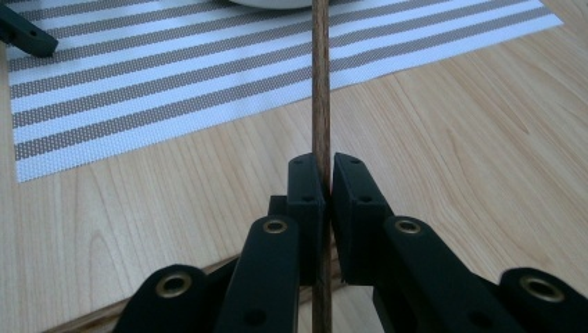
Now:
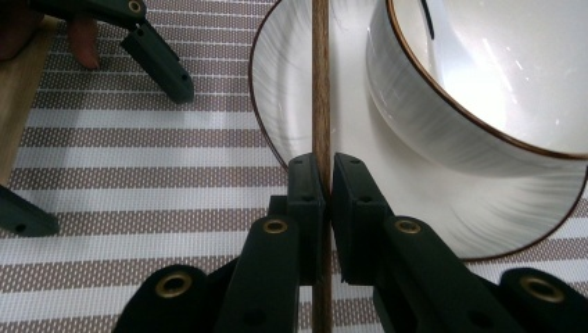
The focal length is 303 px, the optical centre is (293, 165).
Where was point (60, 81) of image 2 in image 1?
out of view
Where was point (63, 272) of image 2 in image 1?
[69, 78]
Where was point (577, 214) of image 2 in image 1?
out of view
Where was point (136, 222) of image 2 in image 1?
[109, 46]
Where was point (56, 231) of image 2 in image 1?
[56, 45]
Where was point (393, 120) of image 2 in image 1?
out of view
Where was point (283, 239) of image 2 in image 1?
on the gripper
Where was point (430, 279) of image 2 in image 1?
on the gripper
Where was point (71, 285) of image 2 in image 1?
[77, 83]
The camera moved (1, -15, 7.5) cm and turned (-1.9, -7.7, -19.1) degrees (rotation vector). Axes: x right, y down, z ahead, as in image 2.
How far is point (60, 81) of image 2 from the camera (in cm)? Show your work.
Same point in image 1: out of view, so can't triangulate
Estimated depth ≈ 16.6 cm
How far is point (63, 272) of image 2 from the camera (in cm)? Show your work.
Same point in image 1: (69, 78)
Lens distortion: small
With the camera's turn undone = (69, 78) rotated by (1.9, 7.7, 19.1) degrees = (162, 16)
Shift in y = 16 - 272 = -256 px
Pixels from centre = 16 - 165 = -149 px
Depth = (focal length × move down - pixels from centre × move ahead) / shift = (303 × (-15) - (-149) × 7.5) / (-256) = (-4545 - (-1117.5)) / (-256) = -3427.5 / (-256) = 13.4 cm
